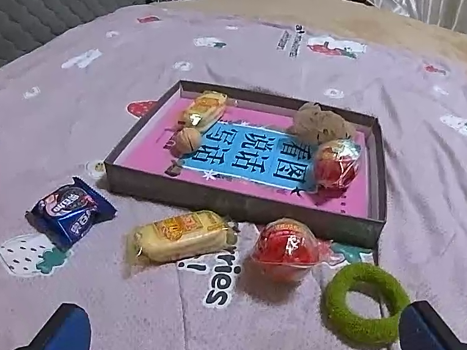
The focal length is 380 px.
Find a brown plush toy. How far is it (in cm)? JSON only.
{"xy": [313, 124], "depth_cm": 46.3}
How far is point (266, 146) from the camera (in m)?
0.488
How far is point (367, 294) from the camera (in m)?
0.309
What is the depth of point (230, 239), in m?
0.356
